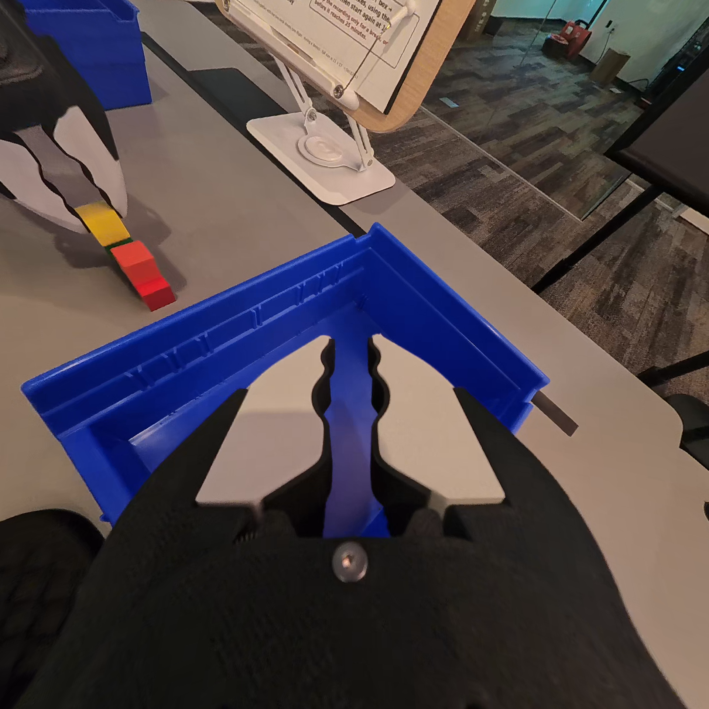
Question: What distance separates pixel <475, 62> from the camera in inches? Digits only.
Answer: 136.4

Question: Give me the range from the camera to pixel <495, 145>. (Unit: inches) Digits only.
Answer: 97.6

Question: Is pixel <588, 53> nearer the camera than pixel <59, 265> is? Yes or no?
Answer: no

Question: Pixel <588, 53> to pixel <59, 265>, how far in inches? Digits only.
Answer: 294.5

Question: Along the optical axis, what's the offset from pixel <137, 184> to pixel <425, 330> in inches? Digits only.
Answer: -2.5

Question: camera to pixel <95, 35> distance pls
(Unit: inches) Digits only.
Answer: 14.0

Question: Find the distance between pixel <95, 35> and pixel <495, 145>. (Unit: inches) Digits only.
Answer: 115.2

